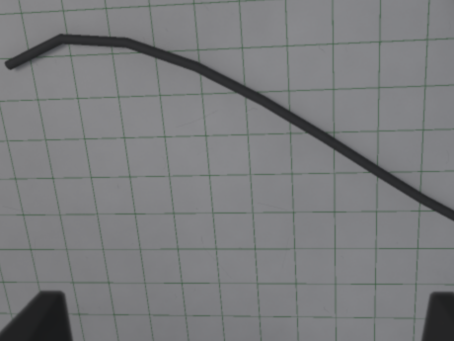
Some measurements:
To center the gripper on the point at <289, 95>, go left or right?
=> right
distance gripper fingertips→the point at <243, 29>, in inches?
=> 6.7 in
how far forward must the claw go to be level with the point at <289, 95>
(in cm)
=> 16.2 cm
